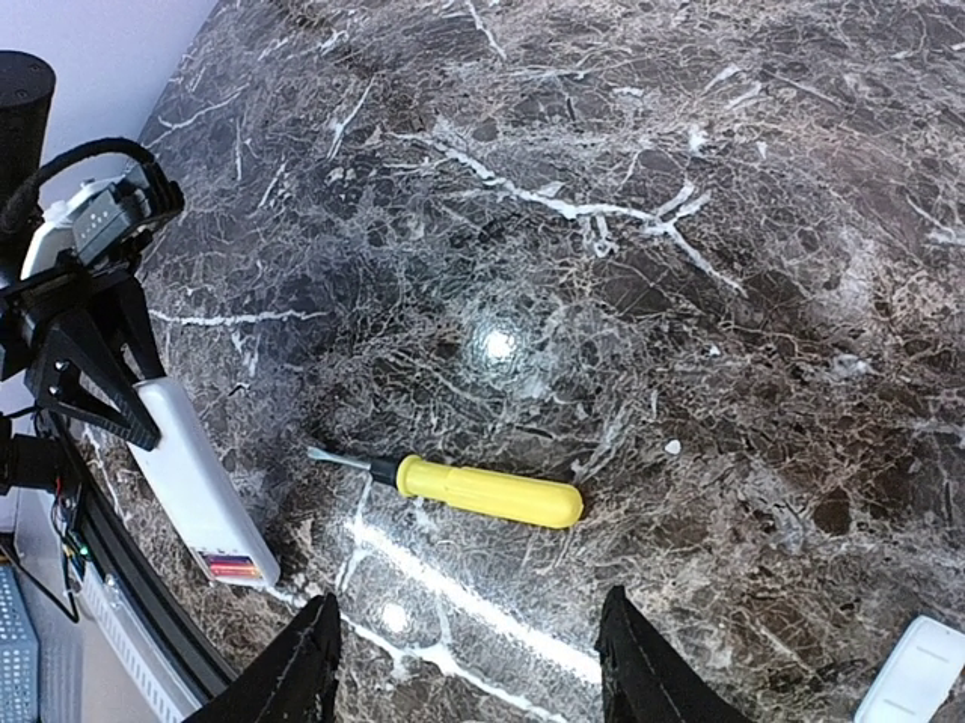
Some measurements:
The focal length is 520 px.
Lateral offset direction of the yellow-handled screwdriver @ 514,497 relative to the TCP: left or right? right
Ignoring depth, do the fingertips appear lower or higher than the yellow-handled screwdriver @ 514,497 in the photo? lower
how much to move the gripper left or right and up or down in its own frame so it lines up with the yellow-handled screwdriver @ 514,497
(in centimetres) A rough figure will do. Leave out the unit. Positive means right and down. (2, 5)
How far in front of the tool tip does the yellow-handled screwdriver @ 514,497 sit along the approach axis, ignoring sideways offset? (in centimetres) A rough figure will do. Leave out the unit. 9
